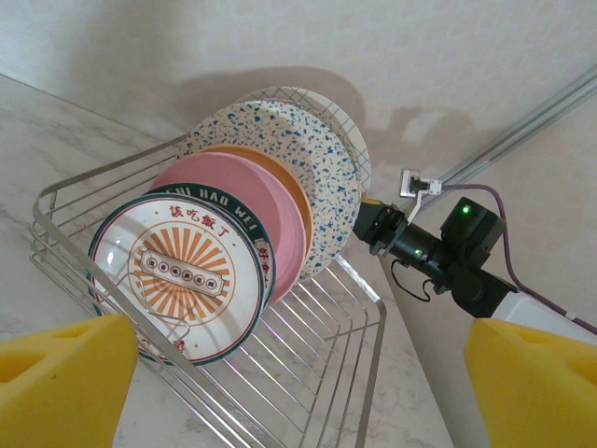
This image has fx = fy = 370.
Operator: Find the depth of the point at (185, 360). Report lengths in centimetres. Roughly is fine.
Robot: roughly 32 centimetres
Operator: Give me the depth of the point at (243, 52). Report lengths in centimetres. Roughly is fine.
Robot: roughly 52 centimetres
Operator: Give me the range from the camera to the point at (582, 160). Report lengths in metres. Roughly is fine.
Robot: roughly 0.71 metres
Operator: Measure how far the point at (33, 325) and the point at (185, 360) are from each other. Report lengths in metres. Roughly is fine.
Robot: roughly 0.16 metres
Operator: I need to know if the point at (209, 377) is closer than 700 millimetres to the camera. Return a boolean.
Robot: true
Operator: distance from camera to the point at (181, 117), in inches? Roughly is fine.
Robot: roughly 23 inches
